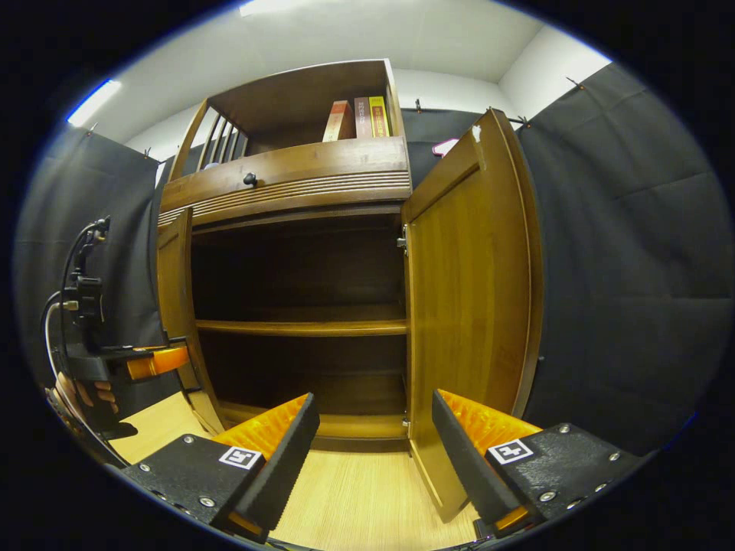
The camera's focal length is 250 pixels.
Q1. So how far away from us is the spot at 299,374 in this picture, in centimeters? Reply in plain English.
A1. Along the camera's viewing axis, the spot at 299,374 is 82.9cm out.

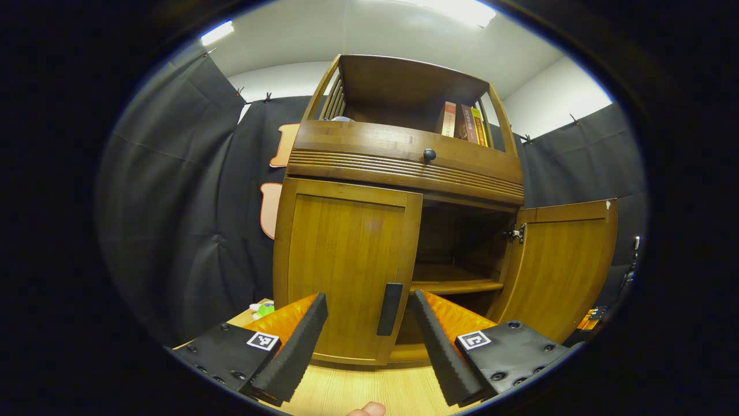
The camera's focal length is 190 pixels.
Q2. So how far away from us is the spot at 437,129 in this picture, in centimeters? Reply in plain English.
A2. Along the camera's viewing axis, the spot at 437,129 is 62.4cm out.

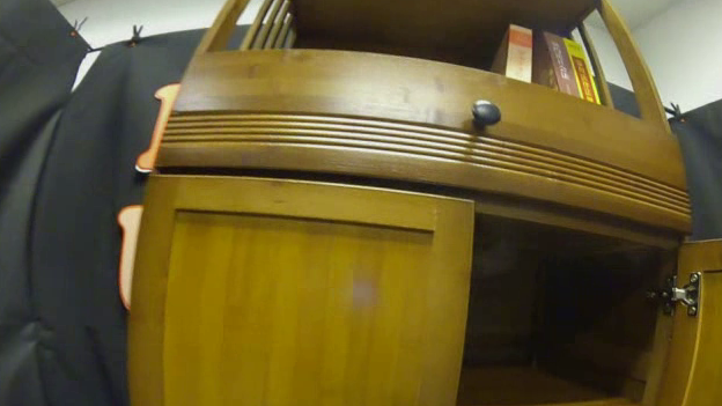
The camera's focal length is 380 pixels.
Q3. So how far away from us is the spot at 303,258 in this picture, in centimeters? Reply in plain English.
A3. Along the camera's viewing axis, the spot at 303,258 is 27.8cm out.

